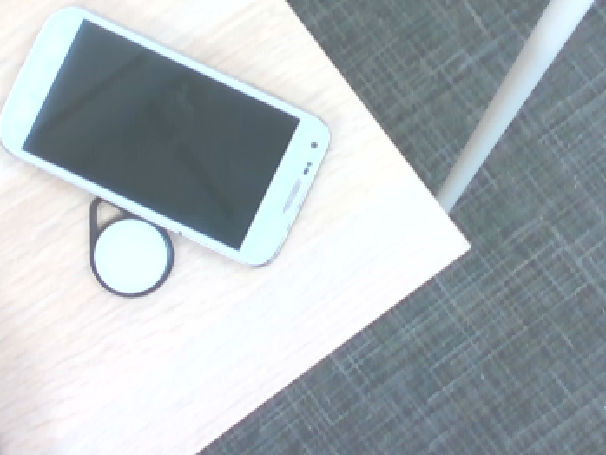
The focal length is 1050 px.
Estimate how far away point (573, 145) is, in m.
1.256
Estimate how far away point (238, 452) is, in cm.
124.7
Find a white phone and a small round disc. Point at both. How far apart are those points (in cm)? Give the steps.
White phone: pixel (165, 136), depth ≈ 43.9 cm
Small round disc: pixel (129, 257), depth ≈ 44.3 cm
Difference across the image ≈ 5.4 cm
Depth difference = 44.3 - 43.9 = 0.4 cm
Straight-line distance = √(difference across the image² + depth difference²) = √(5.4² + 0.4²) = 5.4 cm
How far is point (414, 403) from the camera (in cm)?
124.5
